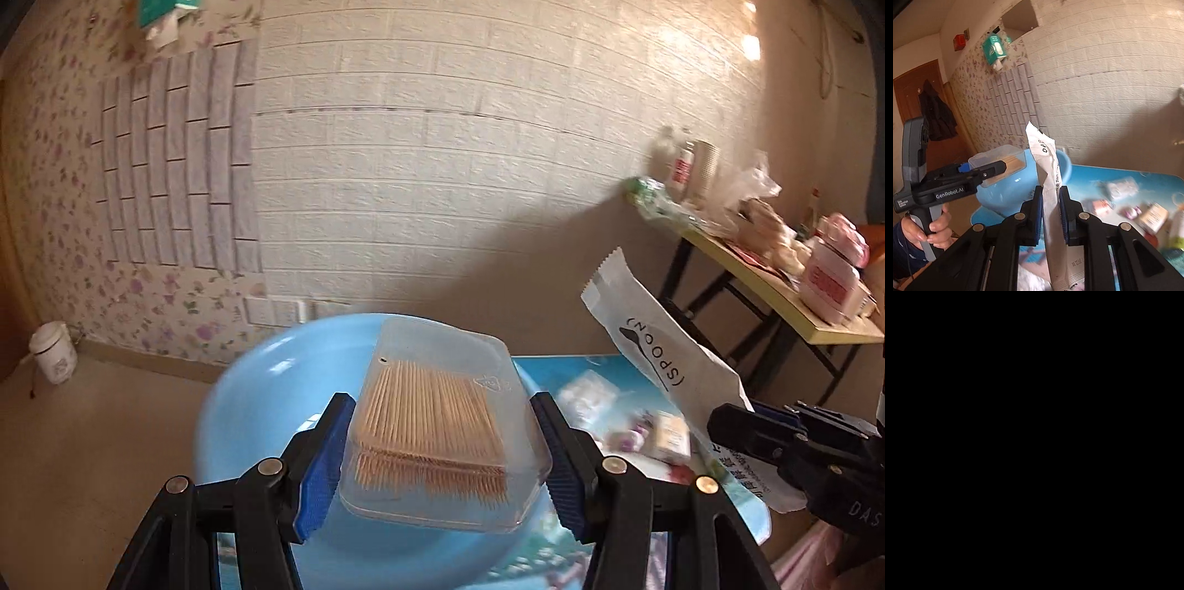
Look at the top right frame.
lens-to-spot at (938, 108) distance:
162.2 cm
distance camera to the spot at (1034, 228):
6.9 cm
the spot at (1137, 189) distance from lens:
25.7 cm
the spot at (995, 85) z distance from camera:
113.5 cm
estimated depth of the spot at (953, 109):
189.9 cm
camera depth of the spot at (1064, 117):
88.2 cm
